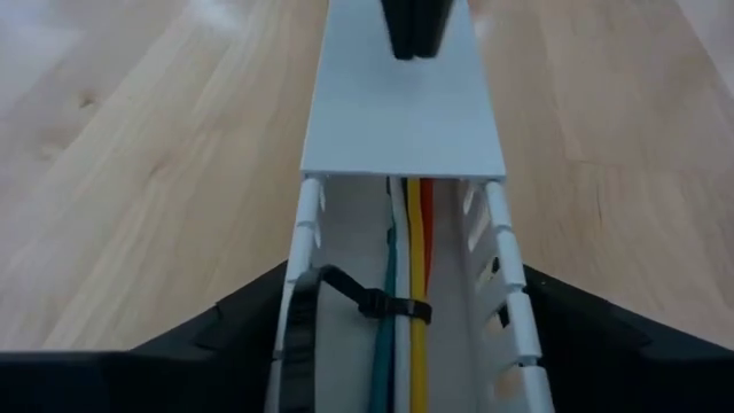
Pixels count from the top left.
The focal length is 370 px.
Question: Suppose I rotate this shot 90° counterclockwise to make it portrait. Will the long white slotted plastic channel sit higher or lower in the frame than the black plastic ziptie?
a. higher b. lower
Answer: a. higher

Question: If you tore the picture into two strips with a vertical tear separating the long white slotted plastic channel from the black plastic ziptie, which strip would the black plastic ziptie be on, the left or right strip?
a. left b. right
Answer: a. left

